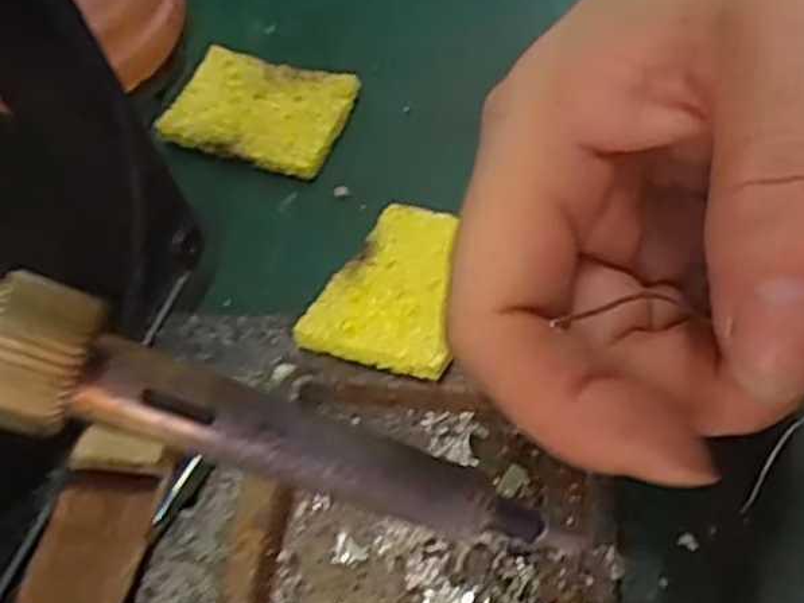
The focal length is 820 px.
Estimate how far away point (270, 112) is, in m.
0.26
